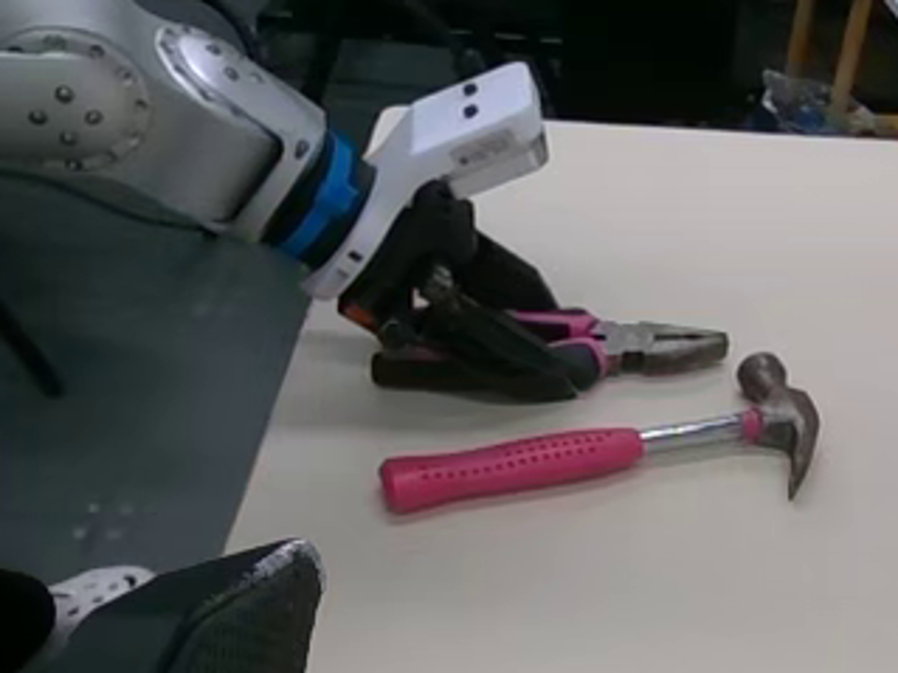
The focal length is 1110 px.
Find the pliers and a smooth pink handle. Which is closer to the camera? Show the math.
Pliers: pixel (592, 347), depth ≈ 47.4 cm
Smooth pink handle: pixel (418, 482), depth ≈ 40.9 cm
Depths: 40.9 < 47.4
Answer: smooth pink handle
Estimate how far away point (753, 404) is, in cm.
47.3
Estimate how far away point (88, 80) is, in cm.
35.1
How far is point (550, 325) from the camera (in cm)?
48.1
